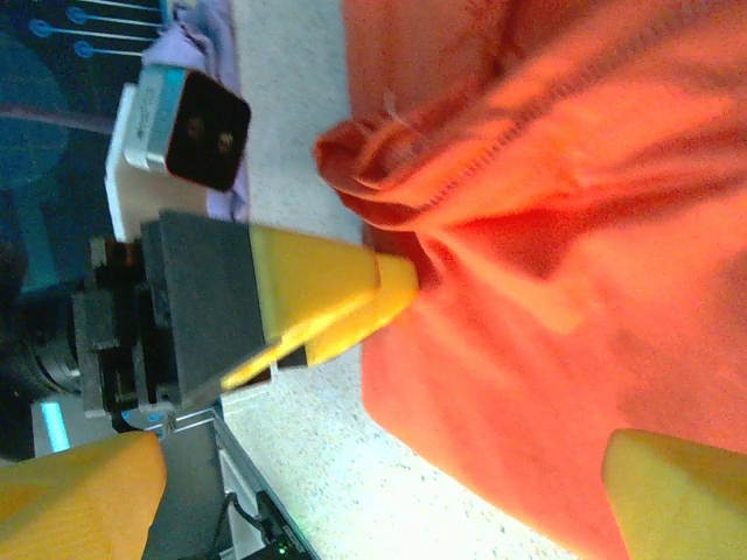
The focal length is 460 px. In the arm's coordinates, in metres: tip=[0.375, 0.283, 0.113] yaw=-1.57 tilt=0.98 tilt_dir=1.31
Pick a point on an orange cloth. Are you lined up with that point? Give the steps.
Orange cloth: at (551, 160)
Going straight down, the gripper lands at: (615, 355)
Offset right in the image: about -0.019 m
Offset up in the image: about 0.059 m
Image right, in the arm's axes = (cos(yaw), sin(yaw)) = (cos(-1.57), sin(-1.57)) = (0.001, -1.000)
Image up, in the arm's axes = (-sin(yaw), cos(yaw)) = (1.000, 0.001)
Move = offset right * image right + offset up * image up = -0.019 * (0.001, -1.000) + 0.059 * (1.000, 0.001) = (0.059, 0.019) m
Target = tip + move = (0.375, 0.283) + (0.059, 0.019) = (0.434, 0.302) m
Distance to move = sqrt(0.059^2 + 0.019^2) = 0.062 m
Lined up (within 0.02 m)? 0.062 >= 0.02, so no
